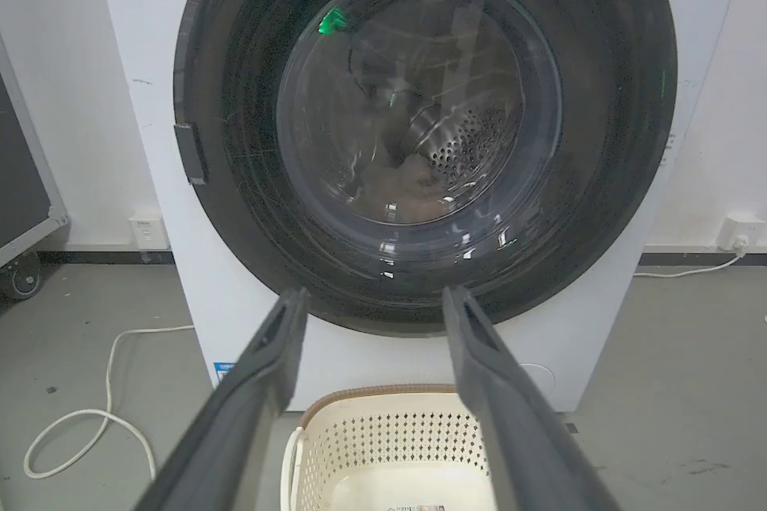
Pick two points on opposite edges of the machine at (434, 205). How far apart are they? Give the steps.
Actual span ≈ 60.1 cm
Endpoints: (161, 205), (657, 205)
Span in pixels = 657 - 161 = 496 px
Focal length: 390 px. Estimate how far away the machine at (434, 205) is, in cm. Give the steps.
Distance = focal length · actual span / span in pixels = 390 · 60.1 / 496 = 47.3 cm
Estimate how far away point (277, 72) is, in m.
0.394
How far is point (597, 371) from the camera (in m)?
0.786
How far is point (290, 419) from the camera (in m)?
0.656
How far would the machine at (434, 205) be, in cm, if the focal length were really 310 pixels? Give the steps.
Distance = focal length · actual span / span in pixels = 310 · 60.1 / 496 = 37.6 cm
